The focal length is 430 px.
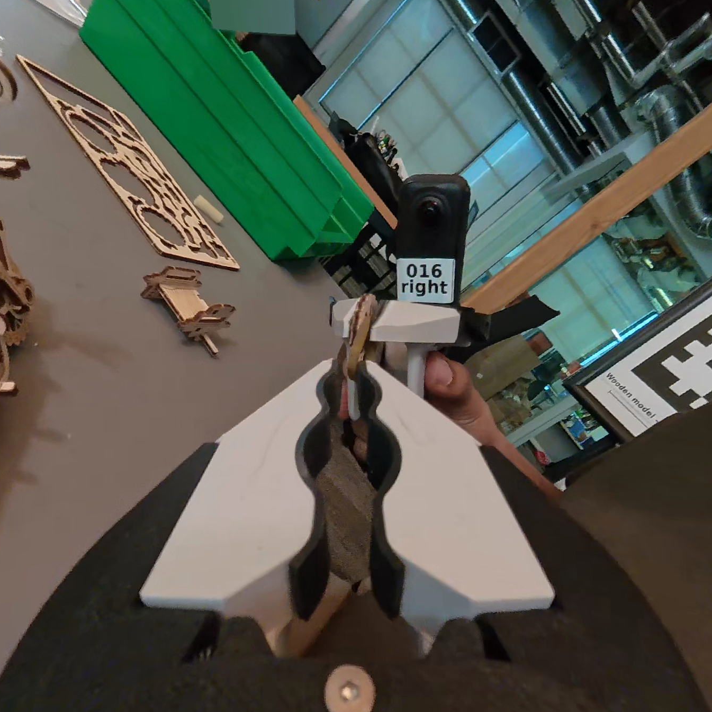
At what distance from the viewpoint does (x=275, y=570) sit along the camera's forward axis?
0.064 meters

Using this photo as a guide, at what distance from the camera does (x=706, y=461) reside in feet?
0.778

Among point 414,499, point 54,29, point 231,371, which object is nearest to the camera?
point 414,499

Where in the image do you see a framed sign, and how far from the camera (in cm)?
(706, 362), 64.3 cm

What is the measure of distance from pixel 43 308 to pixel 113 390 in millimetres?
44

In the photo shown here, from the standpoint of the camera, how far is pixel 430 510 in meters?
0.076

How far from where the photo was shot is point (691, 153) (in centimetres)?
240.8

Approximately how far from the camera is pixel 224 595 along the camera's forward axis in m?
0.060

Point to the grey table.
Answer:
[96,389]

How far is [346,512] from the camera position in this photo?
0.255 metres

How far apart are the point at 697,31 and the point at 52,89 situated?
437.4 cm

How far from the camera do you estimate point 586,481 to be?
0.287 metres

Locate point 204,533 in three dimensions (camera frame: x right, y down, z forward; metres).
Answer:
(-0.026, 0.031, 0.071)

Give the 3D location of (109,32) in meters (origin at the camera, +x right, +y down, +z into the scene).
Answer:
(-0.224, -0.288, 0.424)

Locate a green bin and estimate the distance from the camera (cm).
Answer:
(206, 87), 41.5 cm

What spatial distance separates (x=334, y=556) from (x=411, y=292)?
18.2cm

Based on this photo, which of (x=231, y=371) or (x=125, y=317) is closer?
(x=125, y=317)

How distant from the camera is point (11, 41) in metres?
0.319
